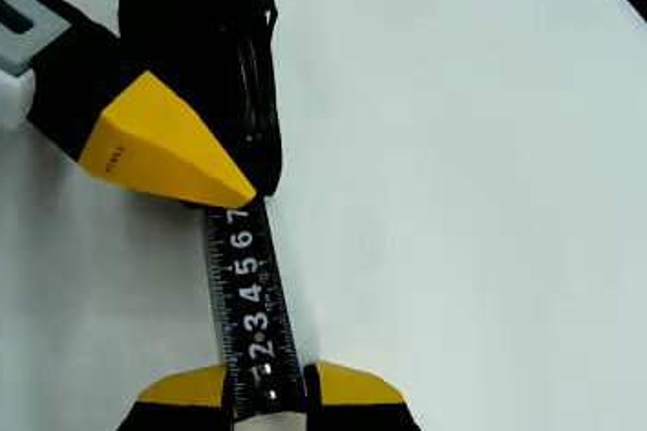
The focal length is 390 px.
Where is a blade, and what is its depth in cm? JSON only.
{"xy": [245, 302], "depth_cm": 11.3}
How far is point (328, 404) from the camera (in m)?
0.081
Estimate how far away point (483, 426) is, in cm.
11.0
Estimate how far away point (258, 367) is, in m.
0.104
